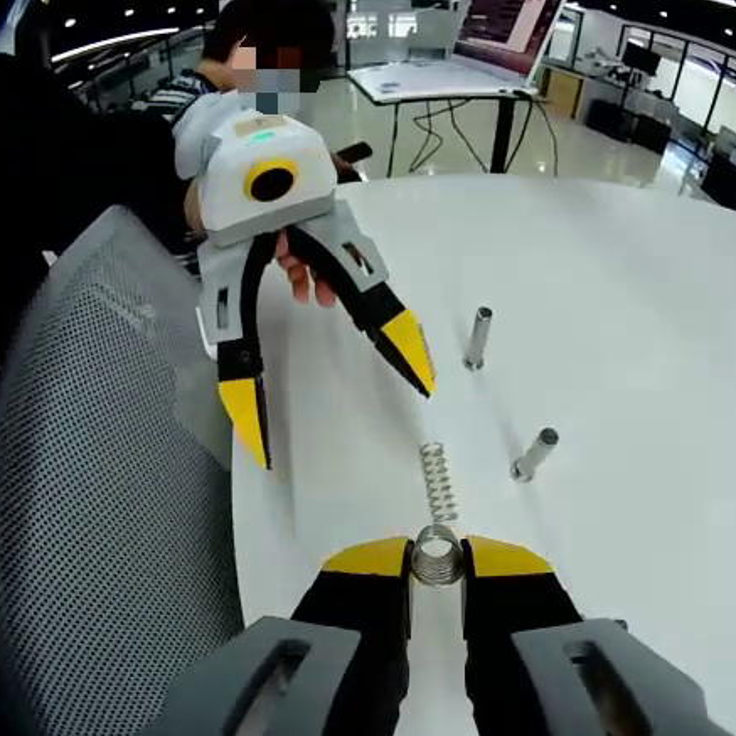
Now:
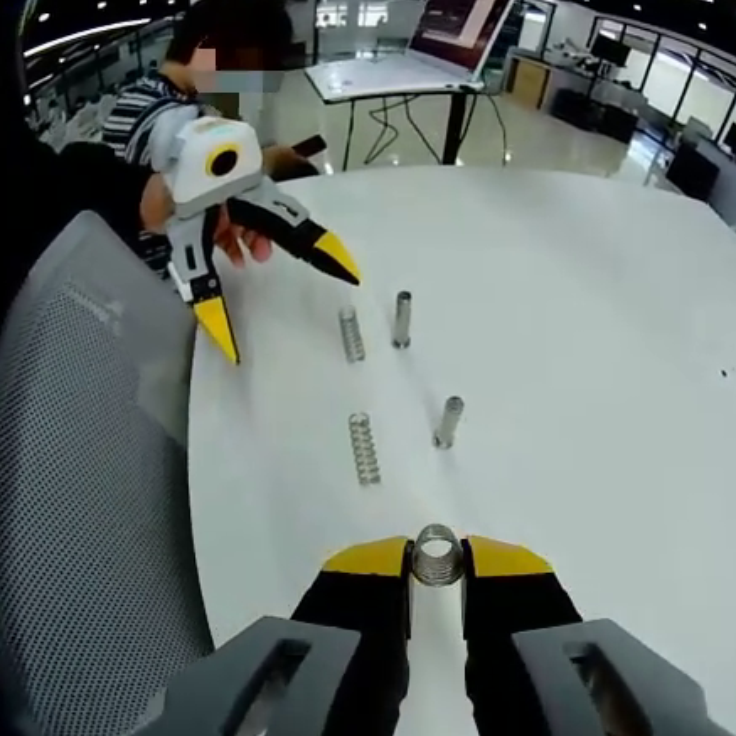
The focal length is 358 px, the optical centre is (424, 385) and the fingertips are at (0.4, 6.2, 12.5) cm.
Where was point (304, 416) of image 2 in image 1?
[367, 443]
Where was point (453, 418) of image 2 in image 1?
[543, 451]
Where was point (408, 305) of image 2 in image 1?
[487, 323]
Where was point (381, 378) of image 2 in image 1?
[453, 399]
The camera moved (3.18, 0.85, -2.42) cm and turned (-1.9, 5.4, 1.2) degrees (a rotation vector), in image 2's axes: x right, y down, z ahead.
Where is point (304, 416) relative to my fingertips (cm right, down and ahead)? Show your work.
Same point in image 1: (367, 443)
Lens distortion: too large to triangulate
Depth by eye ≈ 26.9 cm
Right of the camera ≈ -9.5 cm
Down from the camera ≈ 2.4 cm
From the fingertips = (right, down, depth) − fingertips = (-9.5, 2.4, 26.9) − (0.4, 6.2, 12.5) = (-9.9, -3.8, 14.4) cm
Between the fingers? no
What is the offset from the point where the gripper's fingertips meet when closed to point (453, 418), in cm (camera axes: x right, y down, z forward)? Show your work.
Same point in image 1: (543, 451)
Lens distortion: too large to triangulate
Depth by eye ≈ 22.7 cm
Right of the camera = (x − centre x) × depth / focal length = (453 − 424) × 22.7 / 358 = 1.8 cm
Down from the camera = (y − centre y) × depth / focal length = (418 − 385) × 22.7 / 358 = 2.1 cm
From the fingertips = (right, down, depth) − fingertips = (1.8, 2.1, 22.7) − (0.4, 6.2, 12.5) = (1.4, -4.1, 10.2) cm
Between the fingers? no
